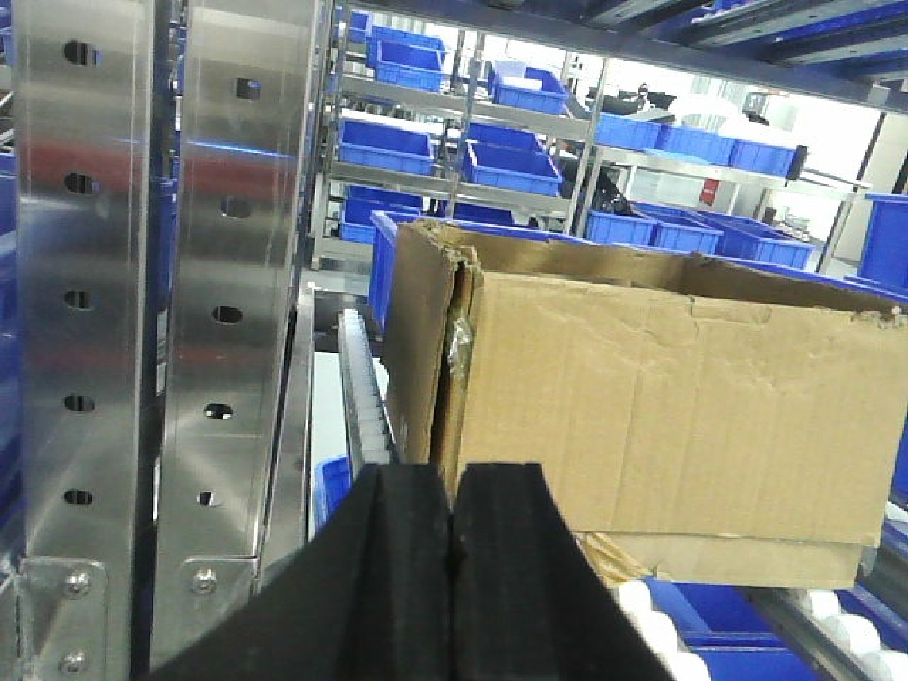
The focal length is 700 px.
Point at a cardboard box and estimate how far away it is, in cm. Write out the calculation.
Location: (639, 412)
Edges: (391, 384), (897, 450)
Span in the image = √((897 - 391)² + (450 - 384)²) = 510 px
True span ≈ 33.8 cm
Depth = focal length · true span / span in the image = 700 · 33.8 / 510 = 46.4 cm
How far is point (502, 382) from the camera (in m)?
0.410
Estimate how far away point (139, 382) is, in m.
0.295
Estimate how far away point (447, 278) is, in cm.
40.8
